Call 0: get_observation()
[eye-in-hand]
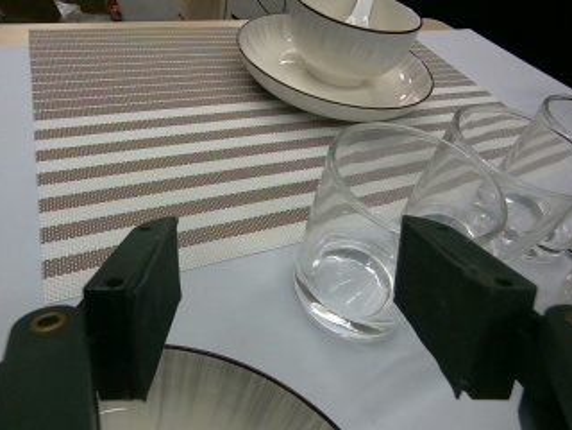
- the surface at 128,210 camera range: 0.22 m.
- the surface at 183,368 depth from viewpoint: 0.13 m.
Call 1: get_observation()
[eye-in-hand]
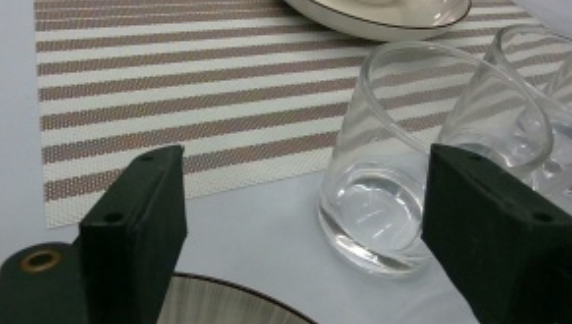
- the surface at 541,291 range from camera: 0.07 m.
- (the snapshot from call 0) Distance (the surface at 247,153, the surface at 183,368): 0.18 m.
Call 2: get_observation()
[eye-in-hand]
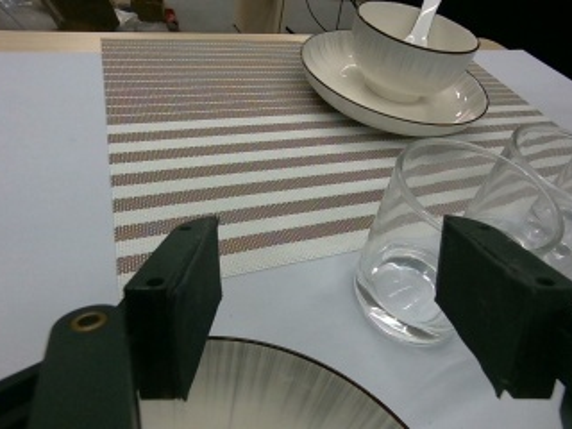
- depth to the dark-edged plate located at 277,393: 0.15 m.
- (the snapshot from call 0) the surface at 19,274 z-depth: 0.18 m.
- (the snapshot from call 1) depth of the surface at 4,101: 0.22 m.
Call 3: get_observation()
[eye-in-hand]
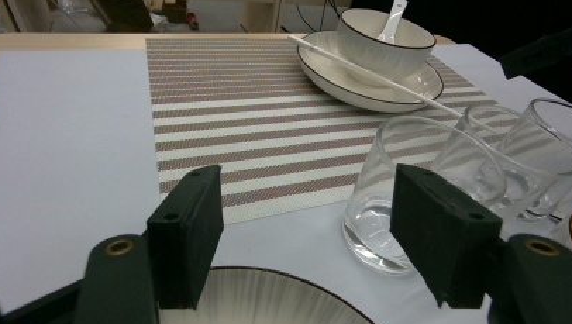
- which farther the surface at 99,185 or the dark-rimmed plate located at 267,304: The surface at 99,185.
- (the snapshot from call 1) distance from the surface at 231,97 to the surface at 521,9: 0.36 m.
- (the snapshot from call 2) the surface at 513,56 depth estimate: 0.56 m.
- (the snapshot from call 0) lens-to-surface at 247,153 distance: 0.28 m.
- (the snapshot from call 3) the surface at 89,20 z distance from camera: 1.80 m.
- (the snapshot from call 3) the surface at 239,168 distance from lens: 0.25 m.
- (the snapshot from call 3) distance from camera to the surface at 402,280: 0.21 m.
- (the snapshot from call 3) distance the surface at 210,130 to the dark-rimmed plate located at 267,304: 0.18 m.
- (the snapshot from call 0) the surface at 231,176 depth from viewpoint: 0.26 m.
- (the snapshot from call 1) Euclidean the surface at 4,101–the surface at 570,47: 0.31 m.
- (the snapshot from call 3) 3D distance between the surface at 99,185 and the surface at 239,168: 0.10 m.
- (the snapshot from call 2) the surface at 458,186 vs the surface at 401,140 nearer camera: The surface at 458,186.
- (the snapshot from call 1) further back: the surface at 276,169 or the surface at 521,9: The surface at 521,9.
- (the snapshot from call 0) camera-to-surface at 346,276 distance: 0.17 m.
